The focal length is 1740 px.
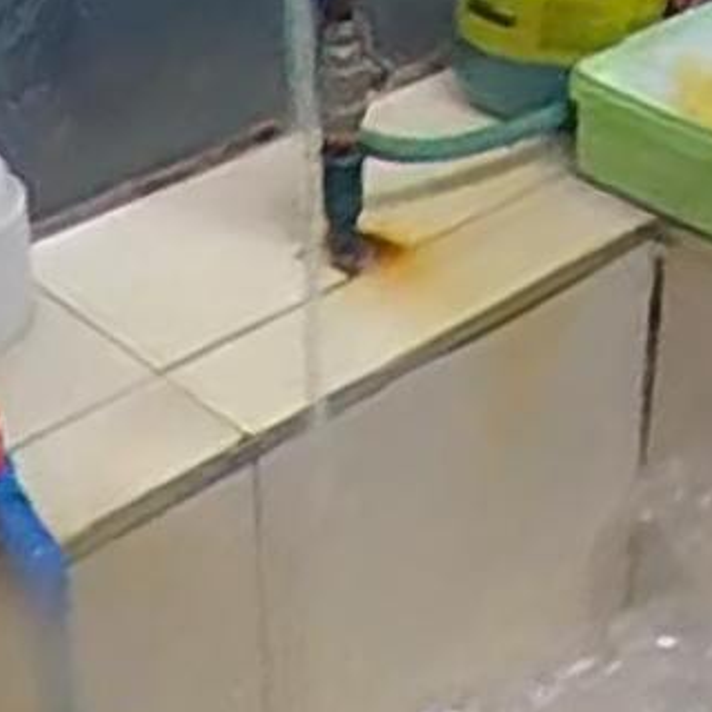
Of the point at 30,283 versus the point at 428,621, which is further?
the point at 428,621

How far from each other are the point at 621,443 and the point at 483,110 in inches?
11.47

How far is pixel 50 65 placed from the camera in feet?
3.965

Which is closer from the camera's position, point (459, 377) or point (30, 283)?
point (30, 283)

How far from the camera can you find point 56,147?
4.139 feet

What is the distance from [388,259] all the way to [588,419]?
197 mm

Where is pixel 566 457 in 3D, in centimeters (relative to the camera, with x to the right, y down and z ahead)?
(14.6, 7.0, 125.8)

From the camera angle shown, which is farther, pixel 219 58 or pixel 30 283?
pixel 219 58

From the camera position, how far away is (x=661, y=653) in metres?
1.154

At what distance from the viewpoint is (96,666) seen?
1.100 metres

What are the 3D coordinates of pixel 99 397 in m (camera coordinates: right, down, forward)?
(-0.149, 0.024, 1.011)

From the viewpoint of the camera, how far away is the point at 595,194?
48.07 inches

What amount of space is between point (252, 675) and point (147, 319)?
245mm

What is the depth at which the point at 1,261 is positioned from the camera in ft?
3.371

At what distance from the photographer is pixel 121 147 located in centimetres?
126.9

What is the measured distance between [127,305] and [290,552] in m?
0.214

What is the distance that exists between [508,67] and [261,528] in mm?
416

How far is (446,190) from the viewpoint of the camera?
119.5 centimetres

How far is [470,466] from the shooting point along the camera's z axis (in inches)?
48.89

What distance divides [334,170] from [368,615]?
325 mm

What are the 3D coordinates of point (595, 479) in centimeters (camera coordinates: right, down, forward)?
(16.7, 8.5, 126.8)
